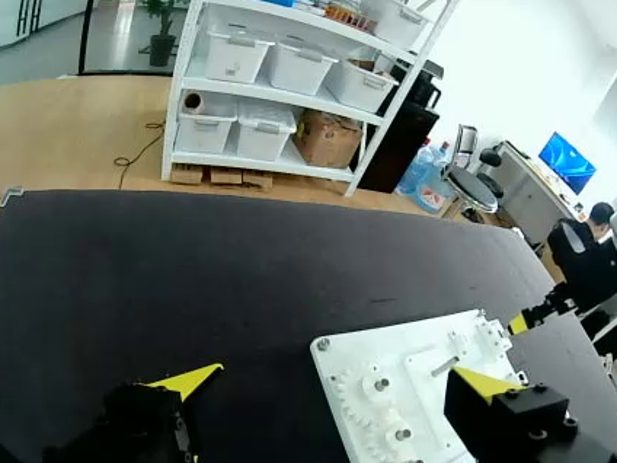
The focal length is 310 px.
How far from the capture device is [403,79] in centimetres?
144.9

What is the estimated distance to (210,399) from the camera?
22.0cm

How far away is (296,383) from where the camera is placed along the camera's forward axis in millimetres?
258

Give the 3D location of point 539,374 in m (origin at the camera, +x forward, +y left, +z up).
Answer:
(0.370, -0.391, -0.239)

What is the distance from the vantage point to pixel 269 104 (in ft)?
5.011

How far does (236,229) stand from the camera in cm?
37.5

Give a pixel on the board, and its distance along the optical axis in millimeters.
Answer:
(358,369), 283 millimeters

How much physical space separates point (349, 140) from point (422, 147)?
58.5 centimetres

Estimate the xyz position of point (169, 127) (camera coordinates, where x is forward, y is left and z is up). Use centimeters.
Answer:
(126.3, 64.7, 48.8)

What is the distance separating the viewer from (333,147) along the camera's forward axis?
163.1 cm

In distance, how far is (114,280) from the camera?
10.30 inches

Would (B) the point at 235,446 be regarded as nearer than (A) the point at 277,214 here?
Yes

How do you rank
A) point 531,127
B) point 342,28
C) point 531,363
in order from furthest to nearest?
point 531,127
point 342,28
point 531,363

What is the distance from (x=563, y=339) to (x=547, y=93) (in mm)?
2859

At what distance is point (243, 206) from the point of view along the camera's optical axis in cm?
41.0

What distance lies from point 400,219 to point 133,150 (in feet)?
4.984

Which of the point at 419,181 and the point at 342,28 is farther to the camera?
the point at 419,181

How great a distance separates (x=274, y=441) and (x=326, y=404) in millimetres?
64
